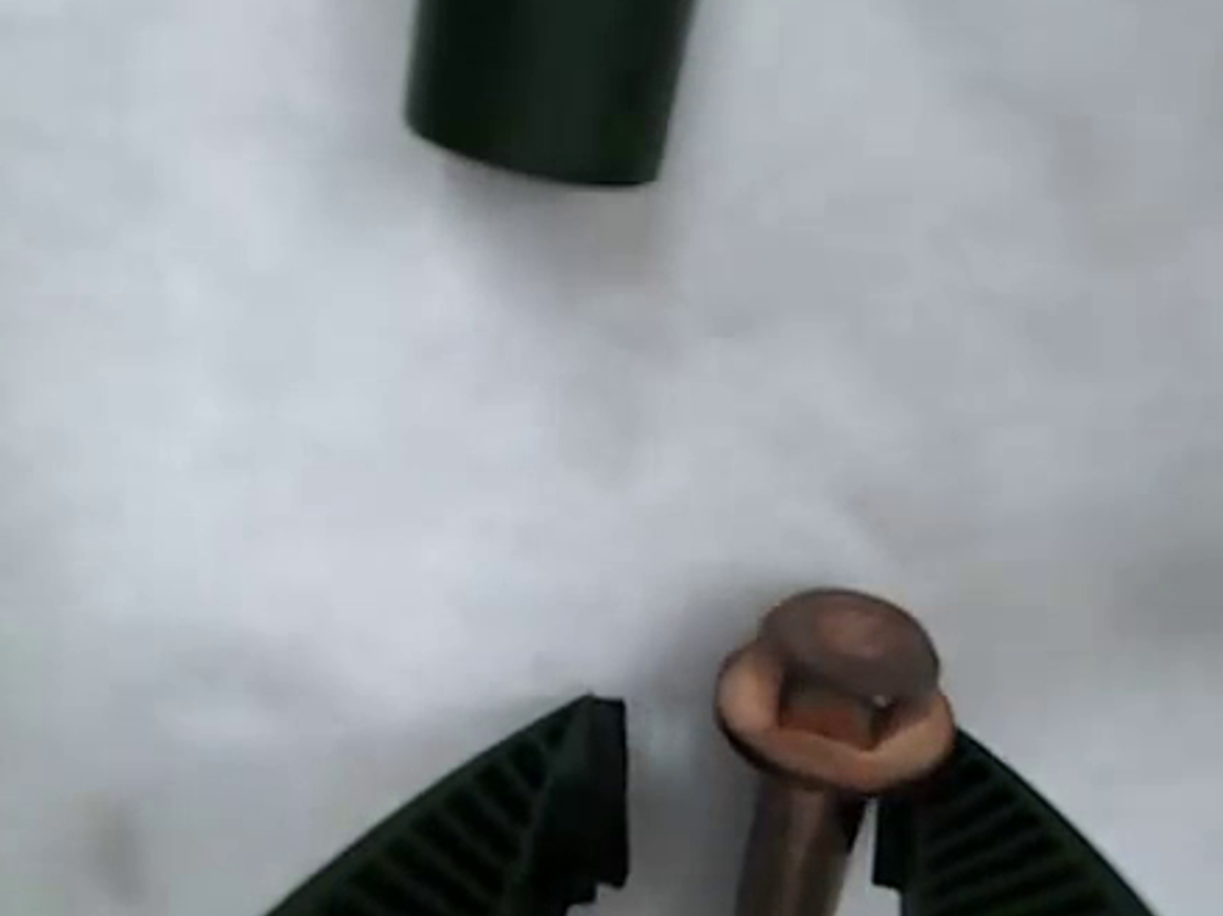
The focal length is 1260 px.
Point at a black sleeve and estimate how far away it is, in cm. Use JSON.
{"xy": [557, 34], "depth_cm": 7.7}
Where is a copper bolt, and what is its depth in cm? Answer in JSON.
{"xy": [802, 869], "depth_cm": 11.4}
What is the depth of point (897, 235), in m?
0.101
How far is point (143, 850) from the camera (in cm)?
12.6
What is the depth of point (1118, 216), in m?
0.101
